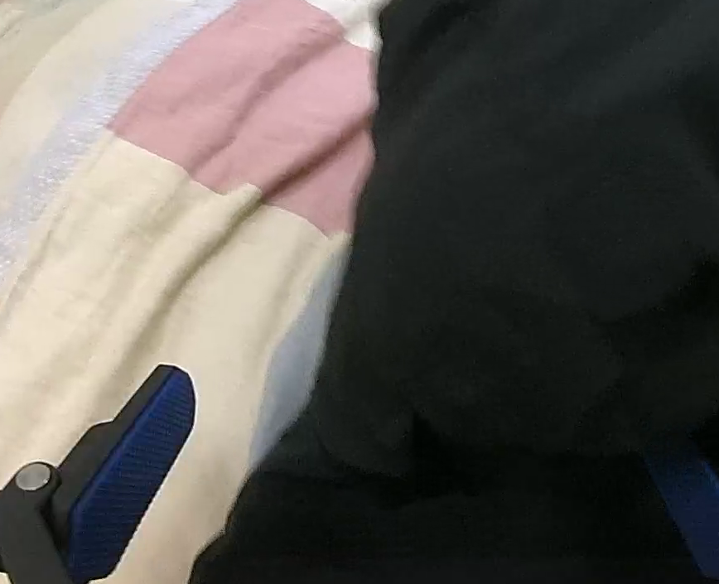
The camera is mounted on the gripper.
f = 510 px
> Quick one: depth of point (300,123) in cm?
I'd estimate 27.1 cm.
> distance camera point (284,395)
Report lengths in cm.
The camera is 17.7 cm from point (284,395).
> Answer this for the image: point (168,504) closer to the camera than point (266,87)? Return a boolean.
true
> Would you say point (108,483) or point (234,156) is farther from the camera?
Point (234,156) is farther.
